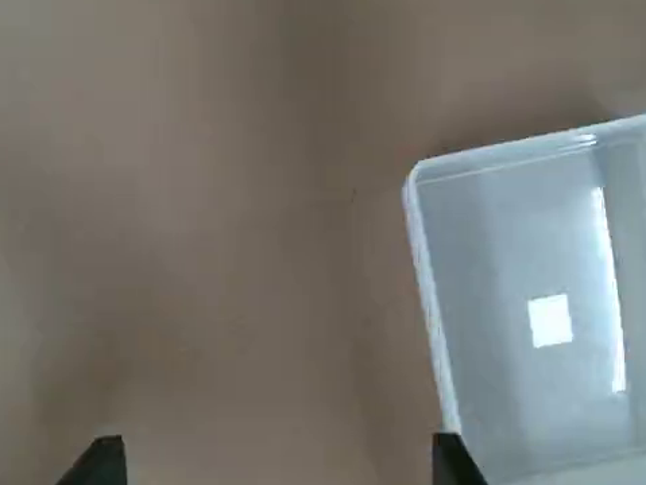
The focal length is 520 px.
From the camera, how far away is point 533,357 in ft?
1.582

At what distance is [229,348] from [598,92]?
402mm

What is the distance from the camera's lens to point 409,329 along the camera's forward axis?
0.482m

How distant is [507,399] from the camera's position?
1.594 ft

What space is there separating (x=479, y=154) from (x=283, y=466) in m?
0.336

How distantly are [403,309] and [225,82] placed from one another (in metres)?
0.259

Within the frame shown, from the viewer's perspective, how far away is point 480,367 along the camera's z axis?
483mm

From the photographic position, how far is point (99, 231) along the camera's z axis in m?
0.473

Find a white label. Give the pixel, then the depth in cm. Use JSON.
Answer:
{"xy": [549, 319], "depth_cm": 47.9}

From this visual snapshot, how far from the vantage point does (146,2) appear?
17.97 inches

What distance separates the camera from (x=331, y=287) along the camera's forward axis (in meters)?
0.478

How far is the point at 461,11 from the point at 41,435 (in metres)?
0.551

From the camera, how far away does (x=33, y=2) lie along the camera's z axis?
0.456m

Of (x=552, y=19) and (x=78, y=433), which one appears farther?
(x=78, y=433)

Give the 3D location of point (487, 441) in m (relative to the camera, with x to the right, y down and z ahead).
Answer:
(0.155, 0.188, 0.490)

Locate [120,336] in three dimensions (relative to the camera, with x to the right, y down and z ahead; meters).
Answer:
(-0.189, 0.088, 0.481)
